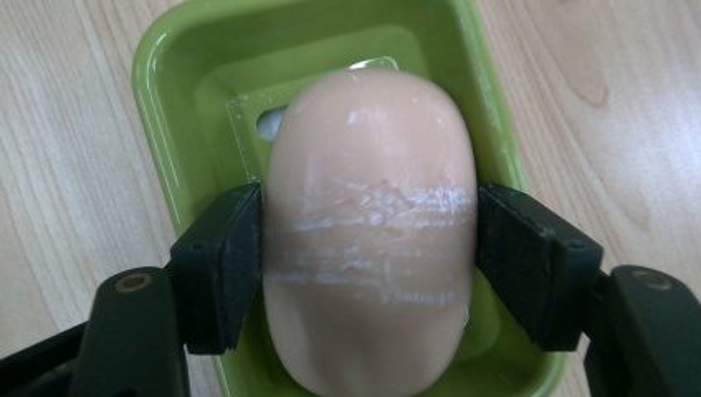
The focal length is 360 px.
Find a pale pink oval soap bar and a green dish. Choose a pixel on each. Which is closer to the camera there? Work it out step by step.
Pale pink oval soap bar: pixel (371, 189), depth: about 7.8 cm
Green dish: pixel (232, 53), depth: about 10.8 cm
Depths: 7.8 < 10.8
Closer to the camera: pale pink oval soap bar
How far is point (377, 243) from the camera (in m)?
0.08
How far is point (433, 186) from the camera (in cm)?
8.0
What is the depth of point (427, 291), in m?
0.08
